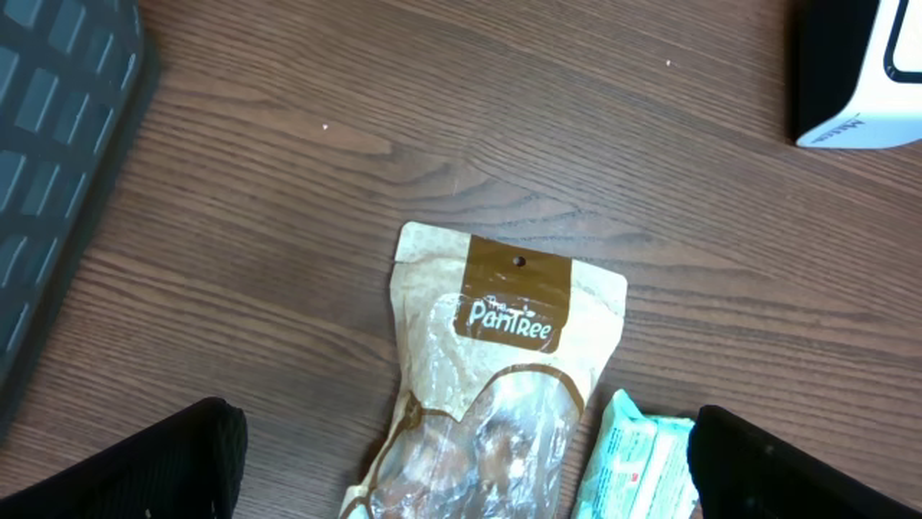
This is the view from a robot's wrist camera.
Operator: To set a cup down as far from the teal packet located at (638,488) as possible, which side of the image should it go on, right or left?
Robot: left
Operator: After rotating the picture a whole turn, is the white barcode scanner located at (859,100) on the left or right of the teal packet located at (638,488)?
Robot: right
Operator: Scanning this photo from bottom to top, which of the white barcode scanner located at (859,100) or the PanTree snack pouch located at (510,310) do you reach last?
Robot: the white barcode scanner
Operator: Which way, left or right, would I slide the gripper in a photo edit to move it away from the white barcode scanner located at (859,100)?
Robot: left
